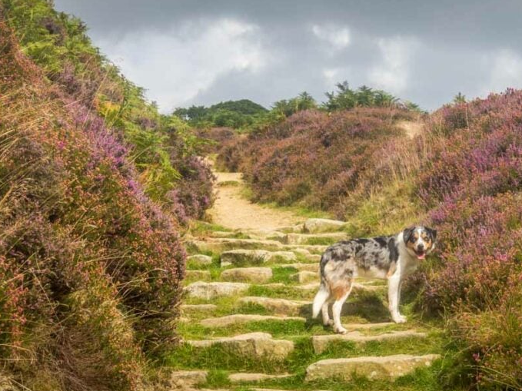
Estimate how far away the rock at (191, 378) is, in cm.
616.4
